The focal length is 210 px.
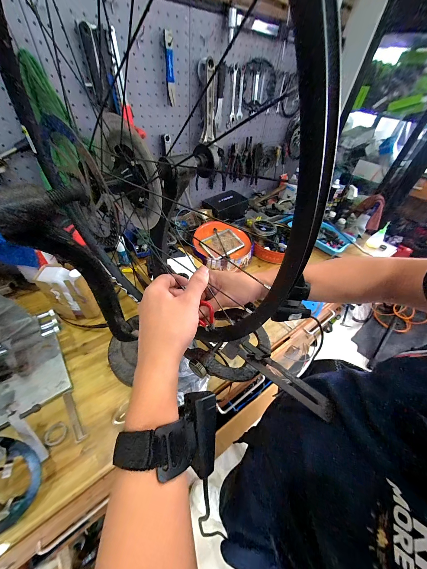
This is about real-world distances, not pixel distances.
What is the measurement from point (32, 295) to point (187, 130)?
0.891 m

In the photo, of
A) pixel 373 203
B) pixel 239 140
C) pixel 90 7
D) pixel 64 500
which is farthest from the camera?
pixel 373 203

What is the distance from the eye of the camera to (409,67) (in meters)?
1.180

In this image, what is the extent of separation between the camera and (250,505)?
35.8cm

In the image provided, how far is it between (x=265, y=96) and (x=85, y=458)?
140.5cm

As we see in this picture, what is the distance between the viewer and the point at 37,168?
65.5cm

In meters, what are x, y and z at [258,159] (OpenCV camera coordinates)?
(0.253, -0.695, 1.169)

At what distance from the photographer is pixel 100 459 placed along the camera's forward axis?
0.492 m

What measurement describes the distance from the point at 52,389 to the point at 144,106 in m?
0.924

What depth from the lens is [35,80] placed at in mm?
542

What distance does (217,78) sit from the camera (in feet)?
2.450

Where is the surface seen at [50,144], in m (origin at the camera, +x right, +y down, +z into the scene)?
(-0.493, -0.423, 0.635)

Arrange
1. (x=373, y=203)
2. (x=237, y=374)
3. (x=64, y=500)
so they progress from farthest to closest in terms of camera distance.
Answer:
(x=373, y=203) > (x=64, y=500) > (x=237, y=374)

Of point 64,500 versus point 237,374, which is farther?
point 64,500

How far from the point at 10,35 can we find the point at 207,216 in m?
0.762

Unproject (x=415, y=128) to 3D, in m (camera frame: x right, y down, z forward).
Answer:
(1.075, -0.827, 1.117)

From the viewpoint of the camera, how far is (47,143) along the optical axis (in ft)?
2.072

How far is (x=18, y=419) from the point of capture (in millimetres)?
438

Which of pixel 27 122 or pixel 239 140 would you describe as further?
pixel 239 140

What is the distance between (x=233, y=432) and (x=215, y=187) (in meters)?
1.131

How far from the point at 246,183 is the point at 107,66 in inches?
31.80

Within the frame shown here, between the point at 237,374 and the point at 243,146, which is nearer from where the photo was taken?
the point at 237,374

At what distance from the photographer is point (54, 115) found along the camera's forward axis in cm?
59.9
